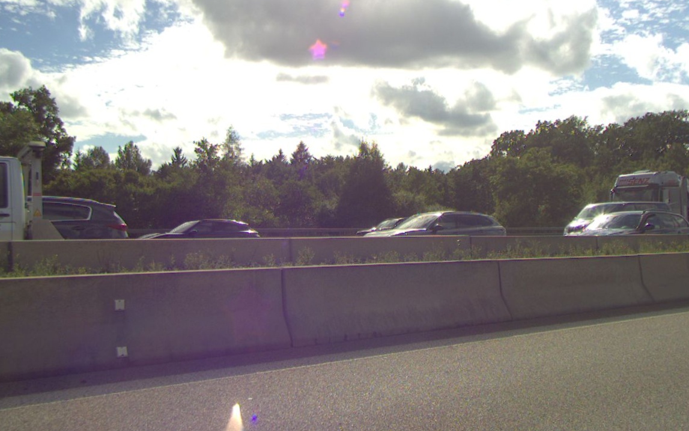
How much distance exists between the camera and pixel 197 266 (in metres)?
6.59

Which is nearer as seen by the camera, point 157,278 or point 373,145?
point 157,278

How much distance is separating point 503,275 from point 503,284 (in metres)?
0.13

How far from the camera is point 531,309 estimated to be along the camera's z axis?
8.73 metres

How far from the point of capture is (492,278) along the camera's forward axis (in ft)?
28.0

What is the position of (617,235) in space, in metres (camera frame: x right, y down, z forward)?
(5.48, 0.39, 12.53)

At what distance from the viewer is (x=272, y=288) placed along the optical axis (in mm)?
6472

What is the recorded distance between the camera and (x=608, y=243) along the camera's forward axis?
37.5 feet

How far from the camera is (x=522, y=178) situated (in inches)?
2197

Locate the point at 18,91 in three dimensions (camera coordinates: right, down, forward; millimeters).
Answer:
(-36168, -13185, 62641)

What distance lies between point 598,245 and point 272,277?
738 centimetres

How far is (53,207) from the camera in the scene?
7616mm

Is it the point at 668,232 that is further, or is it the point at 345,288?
the point at 668,232

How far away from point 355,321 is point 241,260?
160 cm

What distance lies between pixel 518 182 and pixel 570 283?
49.6 m

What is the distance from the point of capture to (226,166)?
34.7 metres

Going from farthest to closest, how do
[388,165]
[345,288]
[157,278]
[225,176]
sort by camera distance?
[388,165]
[225,176]
[345,288]
[157,278]

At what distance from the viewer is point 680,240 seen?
13908mm

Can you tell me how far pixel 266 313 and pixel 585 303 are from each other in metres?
5.49

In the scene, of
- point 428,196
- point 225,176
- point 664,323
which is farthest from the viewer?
point 428,196

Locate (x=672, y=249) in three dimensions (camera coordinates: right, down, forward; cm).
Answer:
(598, 59, 1143)

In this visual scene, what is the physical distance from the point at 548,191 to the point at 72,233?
52.2 metres

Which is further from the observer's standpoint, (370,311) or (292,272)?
(370,311)
